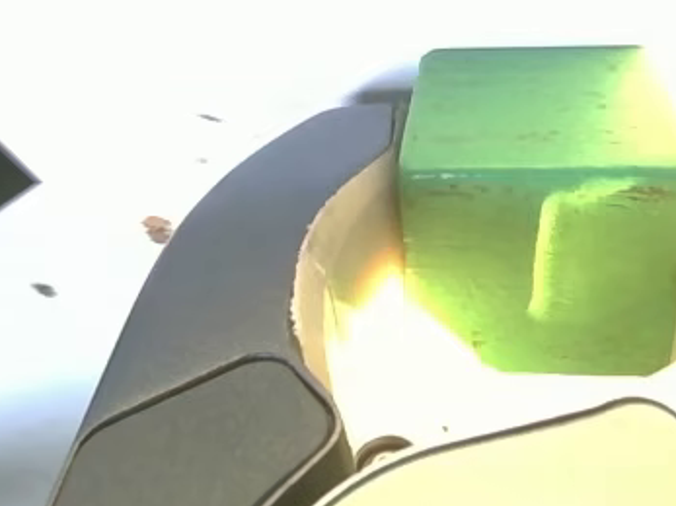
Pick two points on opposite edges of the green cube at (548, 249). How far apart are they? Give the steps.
Real size ≈ 5.1 cm
Opposite edges: (548, 49), (548, 372)
Apparent size = 372 − 49 = 323 px
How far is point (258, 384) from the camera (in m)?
0.072
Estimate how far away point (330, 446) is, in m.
0.067
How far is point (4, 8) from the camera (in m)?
0.139
